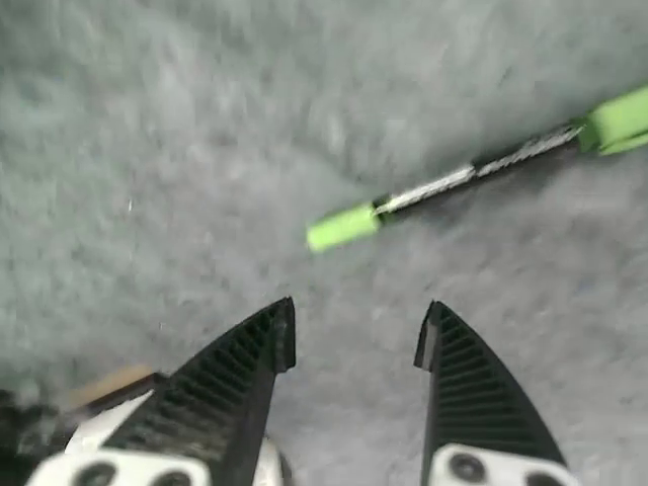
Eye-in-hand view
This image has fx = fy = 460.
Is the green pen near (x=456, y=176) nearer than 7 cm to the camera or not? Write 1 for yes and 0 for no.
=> 0
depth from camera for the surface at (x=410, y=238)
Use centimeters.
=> 16.9 cm
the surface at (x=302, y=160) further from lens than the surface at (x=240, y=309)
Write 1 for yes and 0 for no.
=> 0
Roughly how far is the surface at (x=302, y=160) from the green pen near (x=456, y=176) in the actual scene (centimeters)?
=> 5.4 cm
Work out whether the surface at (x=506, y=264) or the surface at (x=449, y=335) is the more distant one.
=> the surface at (x=506, y=264)
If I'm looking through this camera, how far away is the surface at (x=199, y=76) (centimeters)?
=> 14.7 cm
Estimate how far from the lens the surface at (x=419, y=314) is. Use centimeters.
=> 18.4 cm
